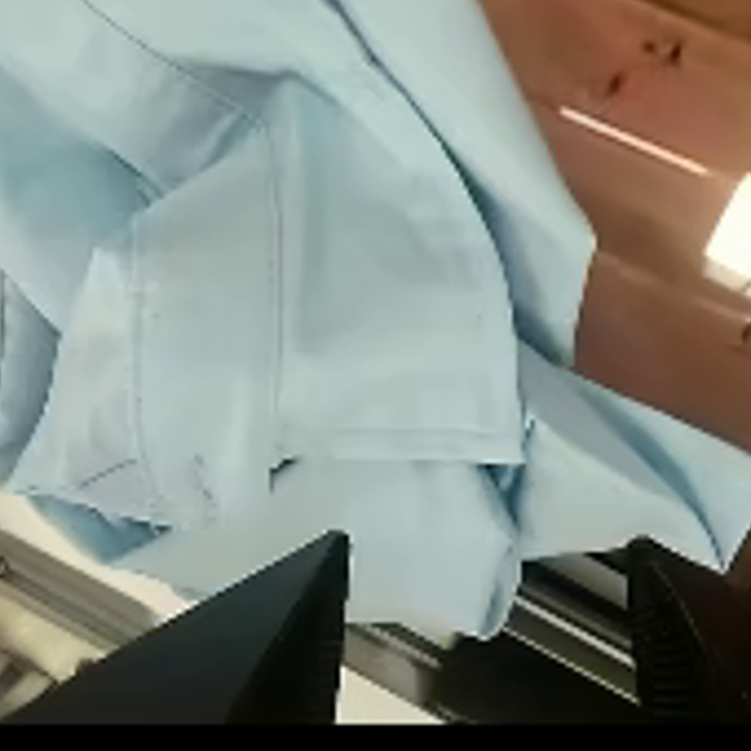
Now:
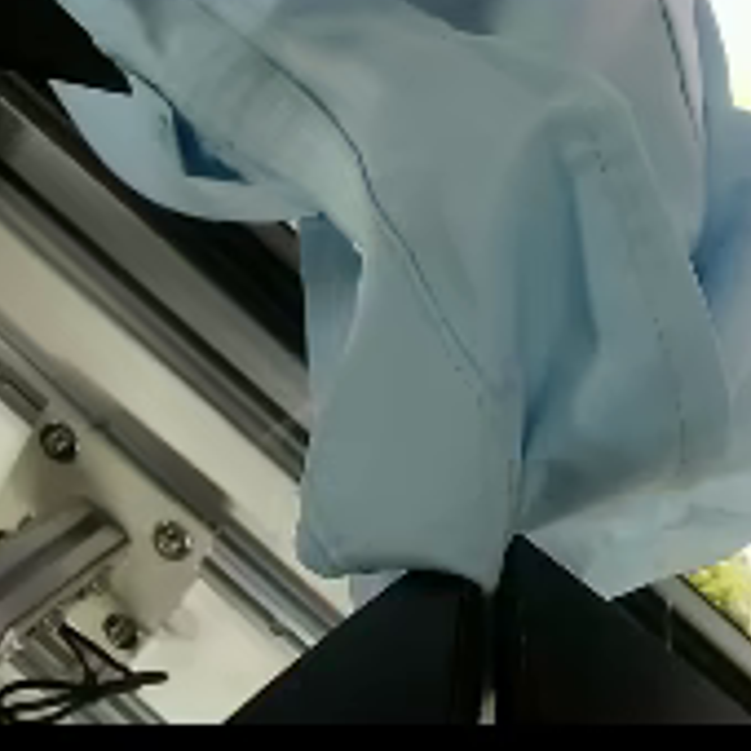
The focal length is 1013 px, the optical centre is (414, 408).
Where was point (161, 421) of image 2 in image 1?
[41, 545]
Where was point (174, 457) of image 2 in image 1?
[68, 581]
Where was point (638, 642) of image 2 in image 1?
on the gripper
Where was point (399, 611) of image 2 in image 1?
on the gripper
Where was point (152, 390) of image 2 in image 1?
[18, 513]
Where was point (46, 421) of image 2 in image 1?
out of view
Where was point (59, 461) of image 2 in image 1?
out of view
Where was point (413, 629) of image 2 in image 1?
on the gripper
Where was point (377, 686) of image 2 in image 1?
on the gripper
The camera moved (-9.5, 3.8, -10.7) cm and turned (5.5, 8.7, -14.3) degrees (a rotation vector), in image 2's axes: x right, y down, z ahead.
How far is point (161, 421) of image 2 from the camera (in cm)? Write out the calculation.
Match in image 1: (41, 545)
Lens distortion: small
Without the rotation = (41, 545) rotated by (-5.5, -8.7, 14.3) degrees = (-189, 533)
Parallax in x = -189 - 161 = -350 px
Pixels from centre = -189 - 414 = -603 px
Depth = (focal length · move right - pixels from centre · move ahead) / parallax = (1013 · (-9.5) - (-603) · (-10.7)) / (-350) = (-9623.5 - 6452.1) / (-350) = -16075.6 / (-350) = 45.9 cm
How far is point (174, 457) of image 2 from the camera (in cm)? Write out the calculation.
Match in image 1: (68, 581)
Lens distortion: small
Without the rotation = (68, 581) rotated by (-5.5, -8.7, 14.3) degrees = (-170, 578)
Parallax in x = -170 - 174 = -344 px
Pixels from centre = -170 - 414 = -584 px
Depth = (focal length · move right - pixels from centre · move ahead) / parallax = (1013 · (-9.5) - (-584) · (-10.7)) / (-344) = (-9623.5 - 6248.8) / (-344) = -15872.3 / (-344) = 46.1 cm
